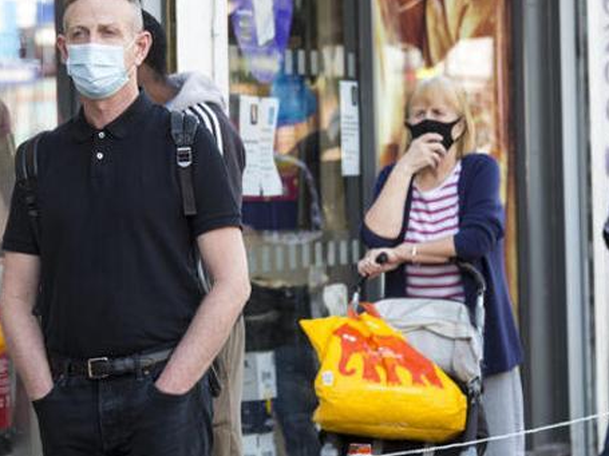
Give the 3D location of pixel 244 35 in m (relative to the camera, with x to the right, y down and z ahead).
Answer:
(-0.24, -0.78, 14.62)

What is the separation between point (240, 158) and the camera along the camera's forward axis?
1100 centimetres

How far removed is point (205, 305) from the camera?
8.84m

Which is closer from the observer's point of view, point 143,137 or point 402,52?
point 143,137

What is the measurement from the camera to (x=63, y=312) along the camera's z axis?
8.96 metres

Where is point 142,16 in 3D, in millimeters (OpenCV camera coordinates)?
(-453, -592, 10091)

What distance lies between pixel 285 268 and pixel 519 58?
304cm

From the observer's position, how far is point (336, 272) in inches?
614

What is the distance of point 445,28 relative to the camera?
1705cm

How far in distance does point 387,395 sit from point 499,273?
1591 mm

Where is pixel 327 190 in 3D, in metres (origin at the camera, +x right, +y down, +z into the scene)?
(0.10, -0.16, 15.52)

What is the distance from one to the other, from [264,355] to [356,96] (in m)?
1.52

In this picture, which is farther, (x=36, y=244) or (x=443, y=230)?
(x=443, y=230)

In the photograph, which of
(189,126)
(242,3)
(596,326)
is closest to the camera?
(189,126)

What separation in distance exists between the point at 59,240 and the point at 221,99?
2331 mm

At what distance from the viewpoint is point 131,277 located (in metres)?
8.84

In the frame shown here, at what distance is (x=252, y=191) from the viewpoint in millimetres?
14699

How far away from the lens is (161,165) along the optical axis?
8.92 m

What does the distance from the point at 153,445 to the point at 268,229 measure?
6114mm

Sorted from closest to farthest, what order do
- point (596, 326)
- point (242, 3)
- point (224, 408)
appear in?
point (224, 408), point (242, 3), point (596, 326)

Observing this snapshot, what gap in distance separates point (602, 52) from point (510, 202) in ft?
3.05

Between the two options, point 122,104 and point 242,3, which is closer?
point 122,104

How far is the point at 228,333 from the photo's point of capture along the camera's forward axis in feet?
29.2
